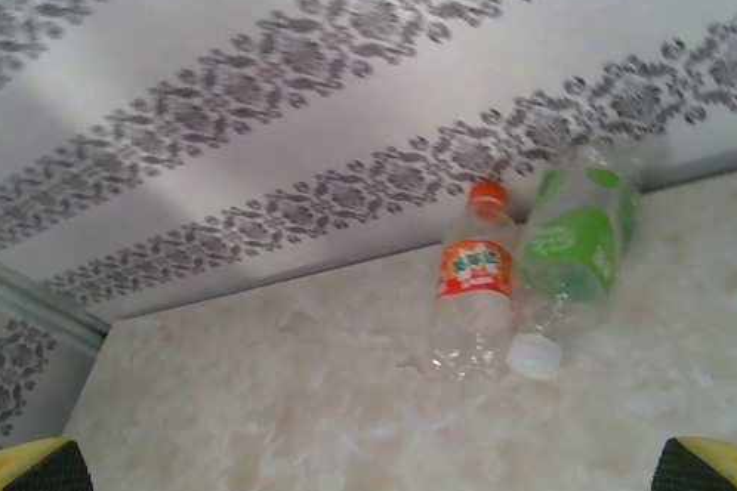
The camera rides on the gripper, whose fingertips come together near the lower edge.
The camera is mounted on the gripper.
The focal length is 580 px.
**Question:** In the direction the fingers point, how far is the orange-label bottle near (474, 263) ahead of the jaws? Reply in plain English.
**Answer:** Roughly 0.286 meters ahead of the tips.

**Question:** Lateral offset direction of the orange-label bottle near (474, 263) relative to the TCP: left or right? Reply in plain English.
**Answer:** Right, I think.

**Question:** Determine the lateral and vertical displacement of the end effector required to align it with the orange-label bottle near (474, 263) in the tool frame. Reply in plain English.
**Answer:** It's 0.072 meters to the right and 0.112 meters down in the gripper's frame.

